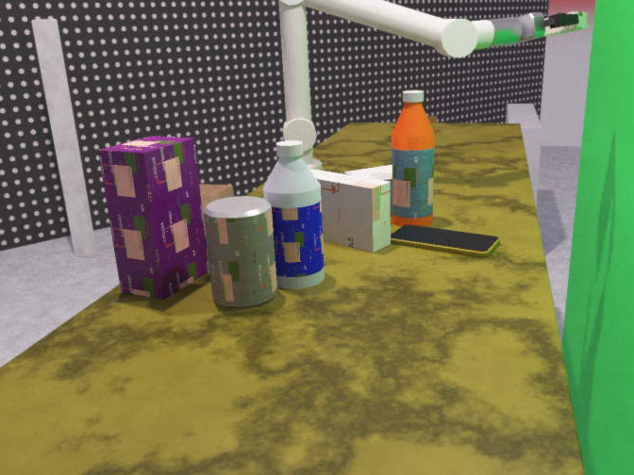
**Question:** What's the depth of the bottle near (295, 219) in this frame in mm?
**Answer:** 696 mm from the camera.

**Question:** Compared with the box near (155, 214), is the phone near (445, 240) farther from the camera?
**Answer:** yes

**Question:** From where this photo was taken, how far away is the surface at (268, 282) in mm?
**Answer:** About 683 mm from the camera.

**Question:** Is the surface at (149, 220) in front of the surface at (574, 382), as seen from the camera?
**Answer:** yes

